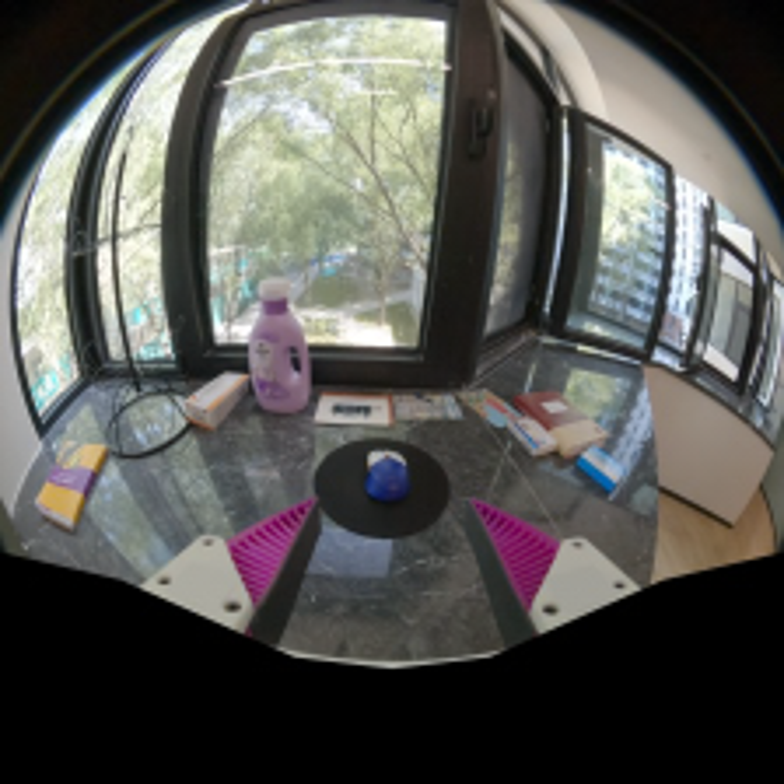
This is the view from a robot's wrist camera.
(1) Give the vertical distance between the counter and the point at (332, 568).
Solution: 0.0 centimeters
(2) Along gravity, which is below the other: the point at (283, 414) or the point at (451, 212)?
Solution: the point at (283, 414)
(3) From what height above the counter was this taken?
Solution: 36.8 centimeters
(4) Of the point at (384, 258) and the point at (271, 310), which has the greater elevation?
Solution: the point at (384, 258)
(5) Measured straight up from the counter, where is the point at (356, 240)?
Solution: 34.0 centimeters
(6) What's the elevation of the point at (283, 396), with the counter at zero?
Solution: 4.1 centimeters
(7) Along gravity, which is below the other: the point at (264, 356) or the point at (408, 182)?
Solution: the point at (264, 356)
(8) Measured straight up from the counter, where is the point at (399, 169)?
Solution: 50.8 centimeters
